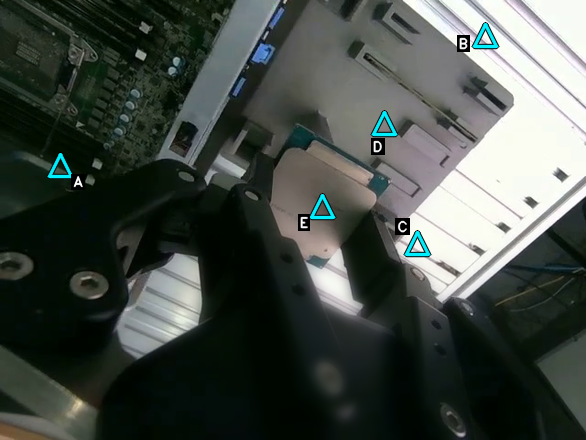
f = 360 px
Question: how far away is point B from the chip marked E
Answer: 29 centimeters.

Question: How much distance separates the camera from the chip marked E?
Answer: 15 centimeters.

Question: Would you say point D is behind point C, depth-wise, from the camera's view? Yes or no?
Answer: No.

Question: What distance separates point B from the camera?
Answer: 32 centimeters.

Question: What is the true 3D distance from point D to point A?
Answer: 33 centimeters.

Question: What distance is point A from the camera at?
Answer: 36 centimeters.

